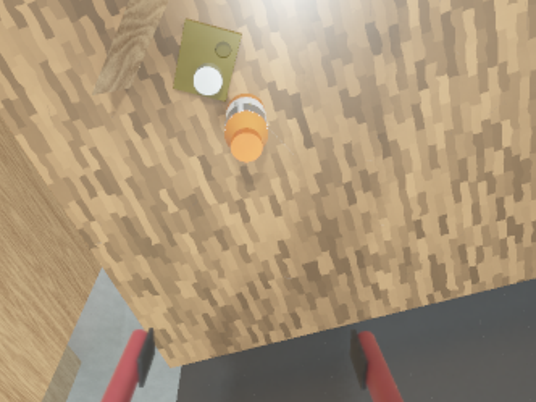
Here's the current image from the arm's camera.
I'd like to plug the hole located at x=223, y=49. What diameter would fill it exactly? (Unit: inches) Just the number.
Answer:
0.7
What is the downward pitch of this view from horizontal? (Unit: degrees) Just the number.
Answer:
58
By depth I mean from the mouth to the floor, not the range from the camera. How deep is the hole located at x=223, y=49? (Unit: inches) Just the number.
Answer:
0.3
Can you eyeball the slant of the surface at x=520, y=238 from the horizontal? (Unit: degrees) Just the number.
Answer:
0
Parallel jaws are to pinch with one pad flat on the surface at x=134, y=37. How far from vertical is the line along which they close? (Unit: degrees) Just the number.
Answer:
71
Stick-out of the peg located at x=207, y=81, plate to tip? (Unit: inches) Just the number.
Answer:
0.7
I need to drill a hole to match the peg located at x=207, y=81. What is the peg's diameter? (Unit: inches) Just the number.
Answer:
1.2
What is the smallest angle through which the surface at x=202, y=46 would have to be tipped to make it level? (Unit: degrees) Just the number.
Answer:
0
